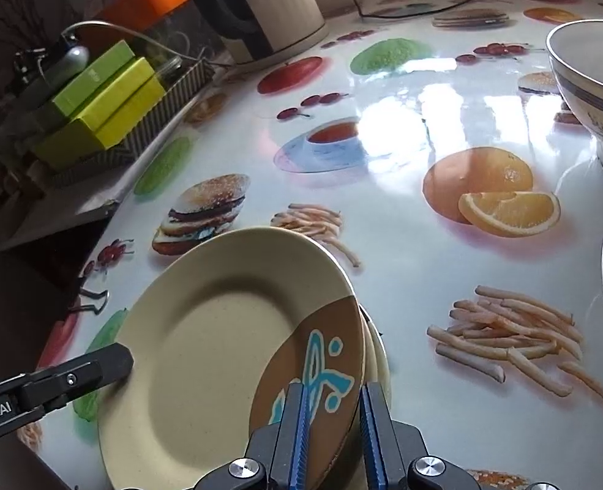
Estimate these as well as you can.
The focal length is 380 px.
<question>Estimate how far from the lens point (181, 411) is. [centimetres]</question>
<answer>15.5 cm.</answer>
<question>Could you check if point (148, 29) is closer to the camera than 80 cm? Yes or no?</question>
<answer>Yes.</answer>
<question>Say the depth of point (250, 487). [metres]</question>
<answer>0.068 m.</answer>
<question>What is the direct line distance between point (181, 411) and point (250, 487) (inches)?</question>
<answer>3.9 in.</answer>
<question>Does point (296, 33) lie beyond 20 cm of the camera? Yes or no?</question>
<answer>Yes.</answer>
